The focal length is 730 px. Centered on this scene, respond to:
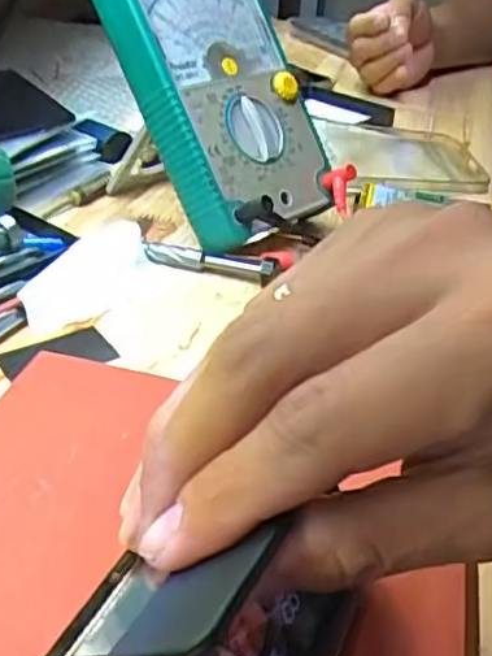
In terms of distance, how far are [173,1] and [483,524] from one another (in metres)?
0.366

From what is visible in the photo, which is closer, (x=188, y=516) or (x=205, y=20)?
(x=188, y=516)

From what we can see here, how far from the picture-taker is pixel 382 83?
0.776 meters

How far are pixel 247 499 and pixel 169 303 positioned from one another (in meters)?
0.283

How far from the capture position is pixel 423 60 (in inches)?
32.31

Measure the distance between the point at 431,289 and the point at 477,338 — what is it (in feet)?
0.053

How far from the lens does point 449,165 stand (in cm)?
59.8

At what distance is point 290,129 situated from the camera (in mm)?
459

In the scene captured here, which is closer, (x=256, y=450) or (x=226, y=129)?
(x=256, y=450)

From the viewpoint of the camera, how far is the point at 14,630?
0.218m

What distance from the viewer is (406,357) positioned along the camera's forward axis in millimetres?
132

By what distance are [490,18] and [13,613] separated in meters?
0.905

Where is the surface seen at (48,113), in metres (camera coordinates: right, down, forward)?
(-0.132, -0.143, 0.494)

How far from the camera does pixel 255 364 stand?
144mm

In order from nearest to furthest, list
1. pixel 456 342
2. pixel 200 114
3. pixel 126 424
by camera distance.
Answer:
pixel 456 342 < pixel 126 424 < pixel 200 114

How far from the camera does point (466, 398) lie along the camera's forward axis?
0.130 m

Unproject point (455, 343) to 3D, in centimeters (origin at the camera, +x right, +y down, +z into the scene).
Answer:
(3.7, 0.3, 13.0)

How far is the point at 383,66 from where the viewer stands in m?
0.752

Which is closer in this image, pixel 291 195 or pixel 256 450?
pixel 256 450

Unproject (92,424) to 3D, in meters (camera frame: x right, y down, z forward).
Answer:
(-0.063, 0.040, 0.302)

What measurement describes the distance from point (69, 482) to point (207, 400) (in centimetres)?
14.3

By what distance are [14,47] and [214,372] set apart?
65.0 cm

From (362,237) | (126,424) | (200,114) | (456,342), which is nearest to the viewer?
(456,342)
